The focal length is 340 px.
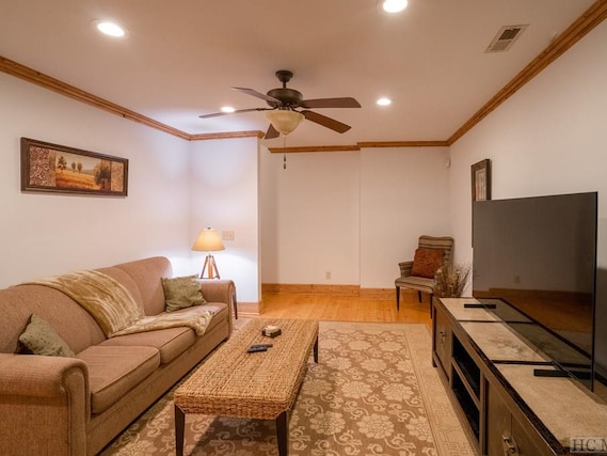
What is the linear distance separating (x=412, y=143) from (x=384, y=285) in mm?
2278

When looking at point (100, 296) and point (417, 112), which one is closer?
point (100, 296)

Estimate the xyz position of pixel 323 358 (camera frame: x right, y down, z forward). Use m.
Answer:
(0.19, 1.24, 3.29)

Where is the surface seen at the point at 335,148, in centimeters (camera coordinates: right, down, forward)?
(53, -131, 572)

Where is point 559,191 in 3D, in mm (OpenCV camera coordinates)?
(1690, -239, 2300)

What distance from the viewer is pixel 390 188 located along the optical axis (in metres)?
5.49

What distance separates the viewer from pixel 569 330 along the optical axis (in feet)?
5.25

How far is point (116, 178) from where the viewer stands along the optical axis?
3.56 meters

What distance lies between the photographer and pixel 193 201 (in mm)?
4958

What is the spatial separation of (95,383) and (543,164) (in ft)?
10.6

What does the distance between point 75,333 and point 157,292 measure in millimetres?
1067

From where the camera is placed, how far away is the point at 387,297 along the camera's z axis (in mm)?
5598

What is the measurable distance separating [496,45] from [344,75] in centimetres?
105

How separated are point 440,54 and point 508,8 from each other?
57 centimetres

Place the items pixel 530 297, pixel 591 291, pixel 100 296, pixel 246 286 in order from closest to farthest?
pixel 591 291 → pixel 530 297 → pixel 100 296 → pixel 246 286

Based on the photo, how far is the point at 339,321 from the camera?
4417mm

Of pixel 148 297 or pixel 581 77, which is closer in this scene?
pixel 581 77

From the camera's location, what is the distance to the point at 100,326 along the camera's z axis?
8.68ft

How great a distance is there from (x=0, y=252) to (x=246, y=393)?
2.14 meters

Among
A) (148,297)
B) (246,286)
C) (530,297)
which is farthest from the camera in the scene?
(246,286)

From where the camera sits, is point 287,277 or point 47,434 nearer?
point 47,434

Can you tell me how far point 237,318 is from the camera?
4.53 meters

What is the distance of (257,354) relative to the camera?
235 centimetres
